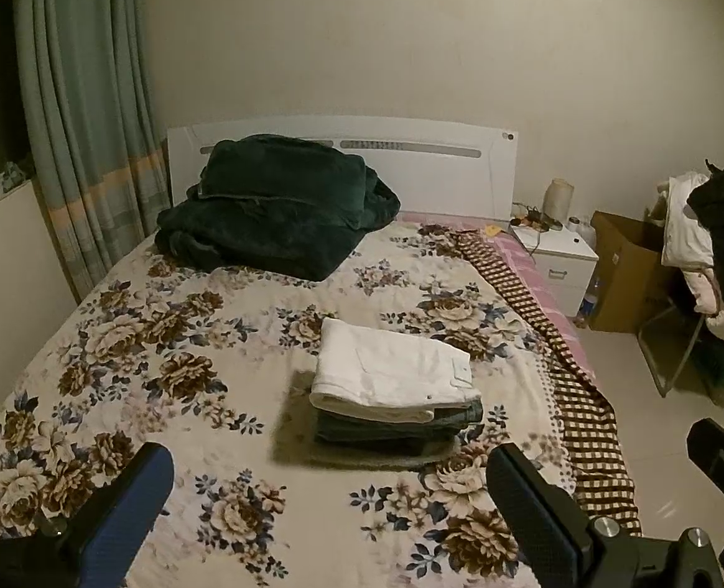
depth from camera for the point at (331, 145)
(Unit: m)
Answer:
About 1.702 m from the camera.
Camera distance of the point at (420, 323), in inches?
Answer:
42.1 in from the camera.
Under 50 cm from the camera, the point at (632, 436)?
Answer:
No.
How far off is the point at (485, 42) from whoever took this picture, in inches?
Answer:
Depth: 57.3 in.
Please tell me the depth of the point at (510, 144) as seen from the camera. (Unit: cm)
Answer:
It's 167.8 cm away.
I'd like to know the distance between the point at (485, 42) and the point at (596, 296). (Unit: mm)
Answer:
Approximately 1424 mm.
